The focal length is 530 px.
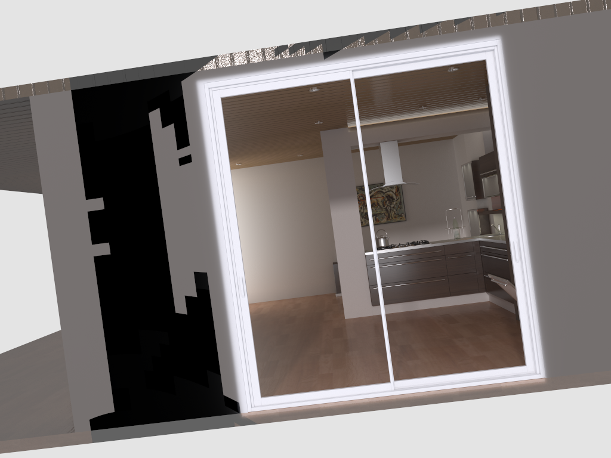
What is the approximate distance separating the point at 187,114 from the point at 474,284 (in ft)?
16.0

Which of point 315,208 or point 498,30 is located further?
point 315,208

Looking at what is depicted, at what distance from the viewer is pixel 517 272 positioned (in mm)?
4081

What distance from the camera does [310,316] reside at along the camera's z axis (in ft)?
26.6

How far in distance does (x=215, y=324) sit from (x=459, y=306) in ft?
14.1

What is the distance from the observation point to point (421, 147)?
10.4 m

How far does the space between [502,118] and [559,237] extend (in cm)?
100

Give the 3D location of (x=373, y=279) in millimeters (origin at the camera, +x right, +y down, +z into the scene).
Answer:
(952, 709, 7441)

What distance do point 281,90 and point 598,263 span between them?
122 inches

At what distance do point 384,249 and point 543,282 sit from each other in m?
3.52

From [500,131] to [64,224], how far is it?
3492mm

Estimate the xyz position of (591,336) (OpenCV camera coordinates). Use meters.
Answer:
(2.16, 0.81, 4.00)

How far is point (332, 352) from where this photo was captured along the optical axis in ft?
18.7

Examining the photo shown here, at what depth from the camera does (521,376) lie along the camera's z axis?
4040 millimetres

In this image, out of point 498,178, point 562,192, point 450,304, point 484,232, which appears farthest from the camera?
point 484,232

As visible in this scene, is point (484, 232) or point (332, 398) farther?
point (484, 232)

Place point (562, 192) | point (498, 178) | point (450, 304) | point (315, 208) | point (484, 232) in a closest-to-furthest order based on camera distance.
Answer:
point (562, 192) < point (498, 178) < point (450, 304) < point (484, 232) < point (315, 208)

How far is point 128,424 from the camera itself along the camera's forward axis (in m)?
4.19

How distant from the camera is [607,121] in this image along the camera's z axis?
3980 mm

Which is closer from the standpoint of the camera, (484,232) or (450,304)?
(450,304)

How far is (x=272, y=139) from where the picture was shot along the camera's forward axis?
7.67m

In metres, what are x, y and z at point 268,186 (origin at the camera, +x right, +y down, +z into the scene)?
(-0.74, -0.85, 10.53)

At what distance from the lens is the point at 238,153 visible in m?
8.58
